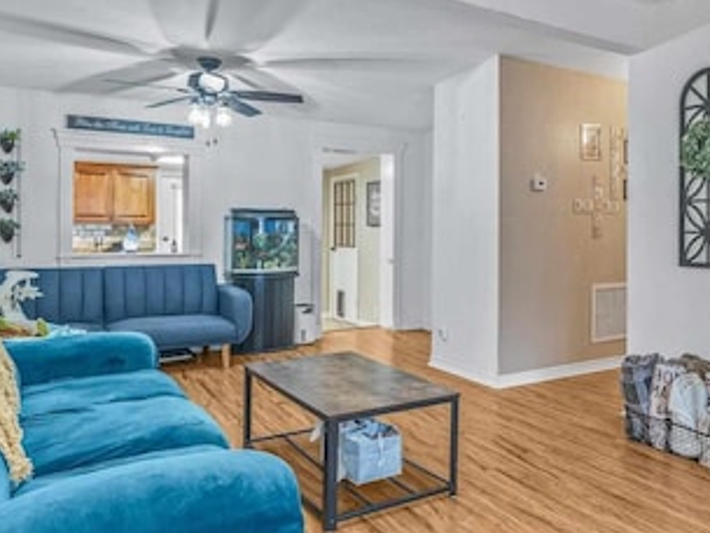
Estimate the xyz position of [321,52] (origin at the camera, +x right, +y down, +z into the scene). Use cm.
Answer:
(-21, -145, 458)

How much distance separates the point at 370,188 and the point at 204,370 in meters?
3.29

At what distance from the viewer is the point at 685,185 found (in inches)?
140

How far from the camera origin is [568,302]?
4.98 meters

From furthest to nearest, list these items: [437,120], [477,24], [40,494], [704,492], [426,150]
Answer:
[426,150], [437,120], [477,24], [704,492], [40,494]

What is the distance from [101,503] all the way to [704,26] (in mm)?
3534

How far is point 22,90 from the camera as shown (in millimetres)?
6045

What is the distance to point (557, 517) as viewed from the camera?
2.66m

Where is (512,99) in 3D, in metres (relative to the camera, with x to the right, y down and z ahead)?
(1.15, -1.21, 4.69)

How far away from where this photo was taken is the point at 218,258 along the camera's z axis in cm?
673

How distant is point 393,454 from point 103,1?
2.78 metres

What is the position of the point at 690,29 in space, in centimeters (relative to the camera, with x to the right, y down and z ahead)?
(186, -132, 344)

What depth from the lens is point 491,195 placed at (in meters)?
4.73

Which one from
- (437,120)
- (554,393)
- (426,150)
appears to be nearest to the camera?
(554,393)

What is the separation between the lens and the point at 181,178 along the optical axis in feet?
22.0

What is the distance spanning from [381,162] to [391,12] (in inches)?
155

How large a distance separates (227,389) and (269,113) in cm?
289

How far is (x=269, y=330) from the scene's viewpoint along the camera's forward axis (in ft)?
20.9

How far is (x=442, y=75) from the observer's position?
17.0ft

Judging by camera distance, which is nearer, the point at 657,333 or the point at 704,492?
the point at 704,492

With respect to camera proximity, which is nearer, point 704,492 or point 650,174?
point 704,492

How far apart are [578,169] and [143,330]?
11.6 ft

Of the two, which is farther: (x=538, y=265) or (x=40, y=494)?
(x=538, y=265)
